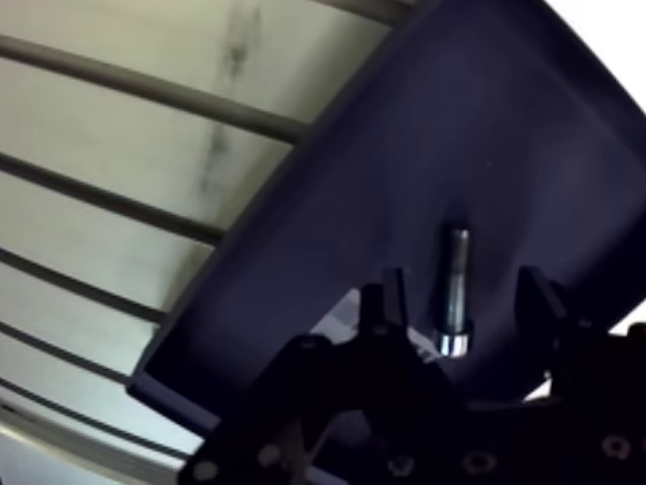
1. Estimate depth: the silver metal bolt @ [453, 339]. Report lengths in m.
0.191 m from the camera.
